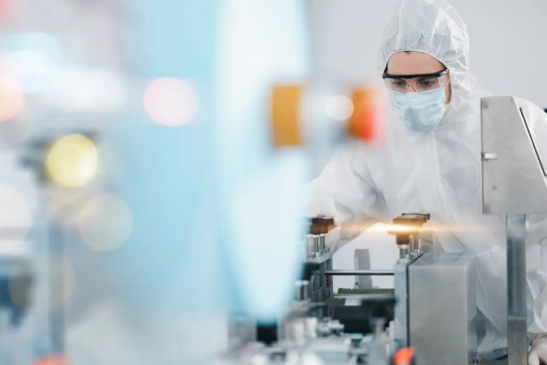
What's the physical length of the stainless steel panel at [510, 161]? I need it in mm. 228 millimetres
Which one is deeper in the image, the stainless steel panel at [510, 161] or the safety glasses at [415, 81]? the safety glasses
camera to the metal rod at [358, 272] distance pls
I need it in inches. 84.7 inches
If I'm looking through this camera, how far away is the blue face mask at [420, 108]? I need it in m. 2.337 metres
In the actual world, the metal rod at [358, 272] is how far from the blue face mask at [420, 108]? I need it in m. 0.461 metres
